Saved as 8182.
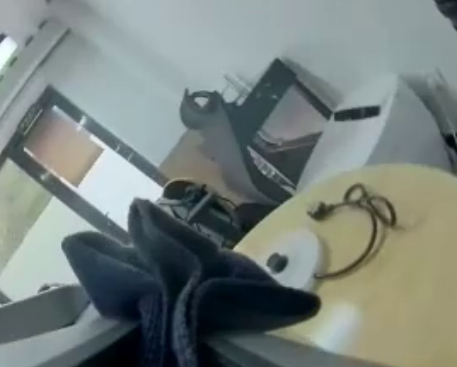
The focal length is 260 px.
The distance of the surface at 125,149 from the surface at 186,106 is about 1.72 metres.
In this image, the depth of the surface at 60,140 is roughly 2.40 metres.
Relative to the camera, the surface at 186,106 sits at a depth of 1.15 metres.
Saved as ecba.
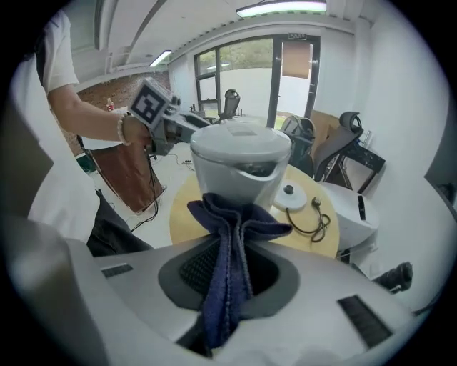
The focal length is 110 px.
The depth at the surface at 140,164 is 0.78 metres.
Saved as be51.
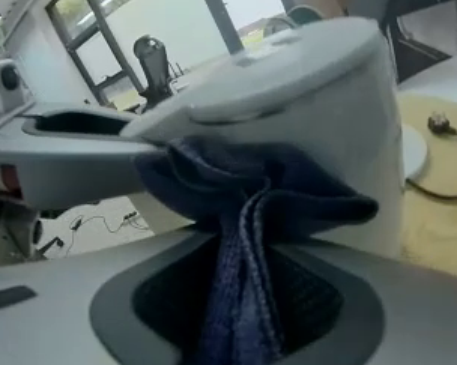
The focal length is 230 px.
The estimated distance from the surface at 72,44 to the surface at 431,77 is 4.31 metres.
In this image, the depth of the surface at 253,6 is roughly 2.00 metres.
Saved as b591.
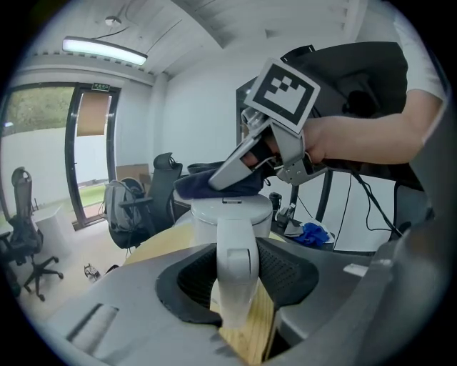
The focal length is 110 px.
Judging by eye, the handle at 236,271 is 0.08 metres from the camera.
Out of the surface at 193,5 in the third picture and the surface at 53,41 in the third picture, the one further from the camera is the surface at 53,41 in the third picture.
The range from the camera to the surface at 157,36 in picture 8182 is 1.75 metres.
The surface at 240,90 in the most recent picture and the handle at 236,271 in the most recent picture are 1.11 metres apart.
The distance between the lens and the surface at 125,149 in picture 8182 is 2.60 metres.
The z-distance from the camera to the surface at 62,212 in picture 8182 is 2.45 metres.
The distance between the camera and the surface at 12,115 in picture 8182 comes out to 2.01 metres.
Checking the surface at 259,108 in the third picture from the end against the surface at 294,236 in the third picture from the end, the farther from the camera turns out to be the surface at 259,108 in the third picture from the end.
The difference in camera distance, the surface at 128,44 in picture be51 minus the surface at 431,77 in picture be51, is 1.98 metres.
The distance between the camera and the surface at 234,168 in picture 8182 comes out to 1.22 metres.
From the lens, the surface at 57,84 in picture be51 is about 2.97 metres away.
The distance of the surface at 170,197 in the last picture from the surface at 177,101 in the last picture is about 1.66 metres.
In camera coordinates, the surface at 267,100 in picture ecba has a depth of 2.10 metres.
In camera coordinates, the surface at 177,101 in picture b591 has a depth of 1.45 metres.
